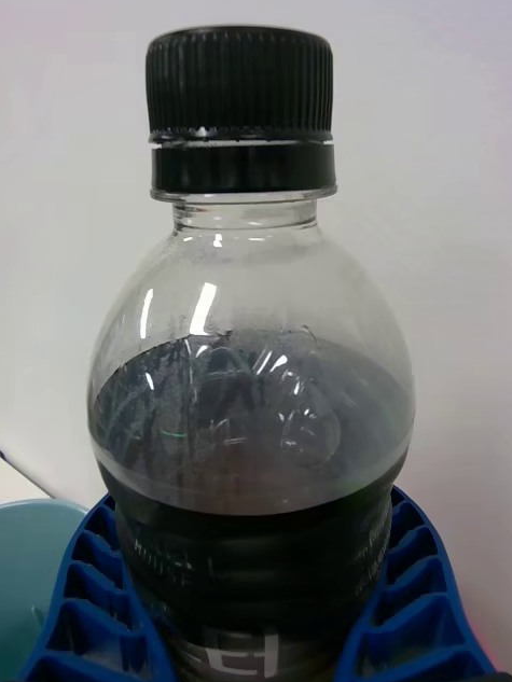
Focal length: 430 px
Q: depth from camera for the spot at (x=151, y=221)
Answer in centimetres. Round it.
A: Looks like 29cm.
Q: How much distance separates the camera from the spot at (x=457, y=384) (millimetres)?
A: 204mm or so.
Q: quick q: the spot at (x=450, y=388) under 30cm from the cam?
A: yes
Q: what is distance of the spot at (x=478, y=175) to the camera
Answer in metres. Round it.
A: Roughly 0.17m.
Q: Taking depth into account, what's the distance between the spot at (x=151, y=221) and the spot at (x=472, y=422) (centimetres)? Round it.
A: Around 23cm, point to point.
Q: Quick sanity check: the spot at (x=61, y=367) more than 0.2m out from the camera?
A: yes
